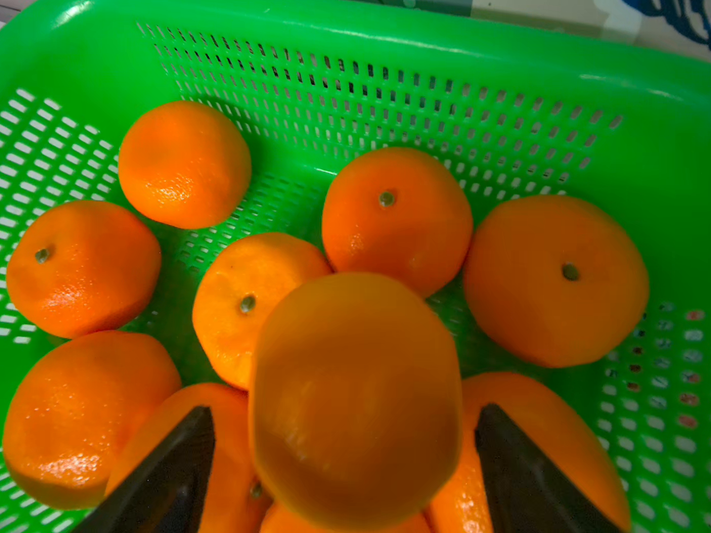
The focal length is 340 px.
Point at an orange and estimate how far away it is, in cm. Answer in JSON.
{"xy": [397, 224], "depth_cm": 15.4}
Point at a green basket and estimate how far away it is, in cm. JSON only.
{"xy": [639, 131], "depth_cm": 13.0}
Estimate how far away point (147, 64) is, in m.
0.21
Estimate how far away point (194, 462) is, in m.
0.08
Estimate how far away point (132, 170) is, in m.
0.19
